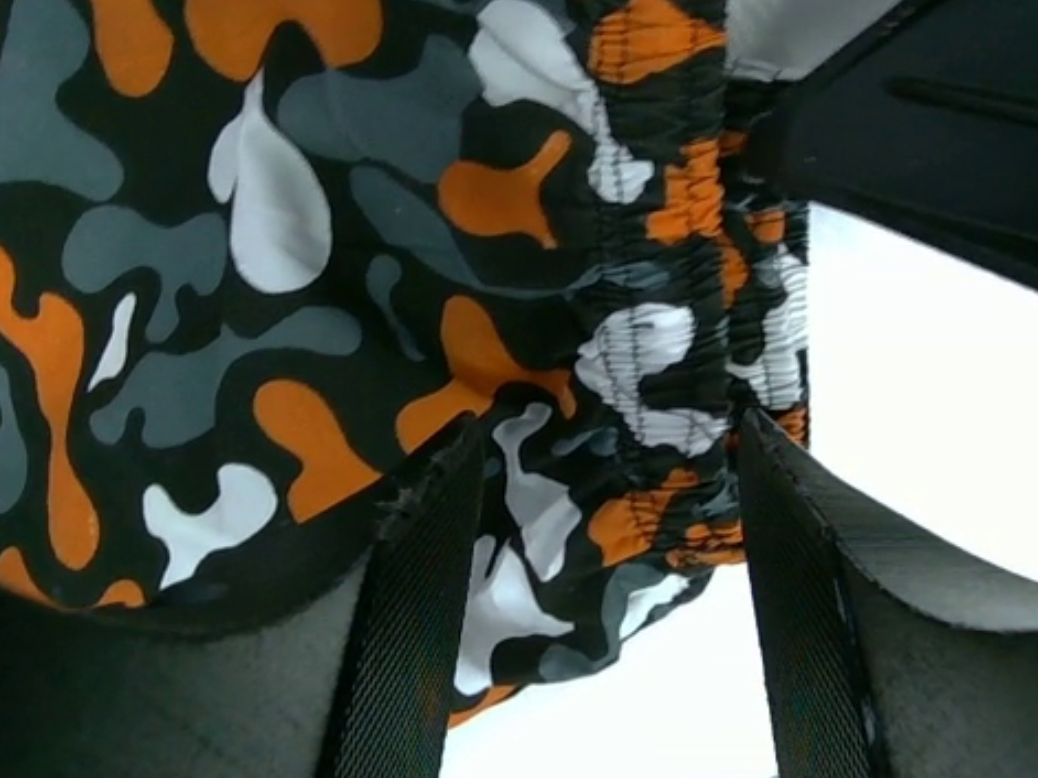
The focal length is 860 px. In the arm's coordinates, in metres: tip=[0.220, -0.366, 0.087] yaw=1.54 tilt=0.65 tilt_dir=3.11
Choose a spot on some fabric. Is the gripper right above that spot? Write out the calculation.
Fabric: at (318, 131)
Spot straight below the gripper: (605, 374)
Gap right in the image ≈ -0.055 m
Gap up in the image ≈ 0.050 m
Image right, in the arm's axes = (cos(yaw), sin(yaw)) = (cos(1.54), sin(1.54)) = (0.031, 1.000)
Image up, in the arm's axes = (-sin(yaw), cos(yaw)) = (-1.000, 0.031)
Move = gap right × image right + gap up × image up = -0.055 × (0.031, 1.000) + 0.050 × (-1.000, 0.031) = (-0.052, -0.053) m
Goal = tip + move = (0.220, -0.366) + (-0.052, -0.053) = (0.168, -0.419) m
Distance to move = √((-0.052)² + (-0.053)²) = 0.074 m
Lined up (within 0.02 m)? 0.074 ≥ 0.02, so no
